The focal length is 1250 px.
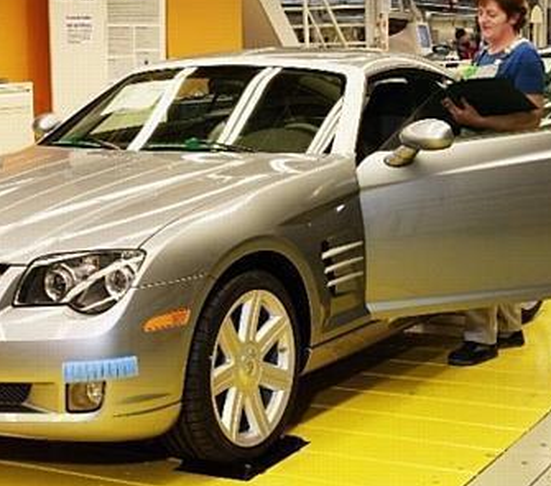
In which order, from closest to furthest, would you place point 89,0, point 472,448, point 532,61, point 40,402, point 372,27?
point 40,402, point 472,448, point 532,61, point 89,0, point 372,27

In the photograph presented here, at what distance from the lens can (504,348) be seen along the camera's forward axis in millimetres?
5788

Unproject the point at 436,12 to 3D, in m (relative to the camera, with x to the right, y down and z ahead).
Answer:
(4.96, -7.09, 38.51)

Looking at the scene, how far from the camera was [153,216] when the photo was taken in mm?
3906

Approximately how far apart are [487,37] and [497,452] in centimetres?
192

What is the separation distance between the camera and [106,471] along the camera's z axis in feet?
13.6

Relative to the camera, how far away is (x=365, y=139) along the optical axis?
191 inches

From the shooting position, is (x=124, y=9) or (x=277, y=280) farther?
(x=124, y=9)

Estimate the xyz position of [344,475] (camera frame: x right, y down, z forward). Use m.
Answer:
(0.22, 0.75, 4.14)

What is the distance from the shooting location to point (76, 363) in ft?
11.8

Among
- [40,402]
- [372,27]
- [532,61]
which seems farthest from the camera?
[372,27]

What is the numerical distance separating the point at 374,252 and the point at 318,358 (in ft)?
1.44

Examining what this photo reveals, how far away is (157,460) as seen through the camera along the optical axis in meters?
4.25

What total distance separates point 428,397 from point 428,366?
0.46 metres

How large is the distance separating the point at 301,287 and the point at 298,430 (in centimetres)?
60

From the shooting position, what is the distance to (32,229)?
386cm

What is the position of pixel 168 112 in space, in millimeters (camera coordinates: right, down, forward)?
(-433, -526, 5052)

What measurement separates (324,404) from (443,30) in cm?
2886

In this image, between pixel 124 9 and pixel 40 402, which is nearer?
pixel 40 402

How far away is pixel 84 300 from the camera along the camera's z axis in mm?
3670

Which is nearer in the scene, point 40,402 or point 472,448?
point 40,402

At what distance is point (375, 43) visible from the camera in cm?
1535

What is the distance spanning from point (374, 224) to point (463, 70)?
128 cm
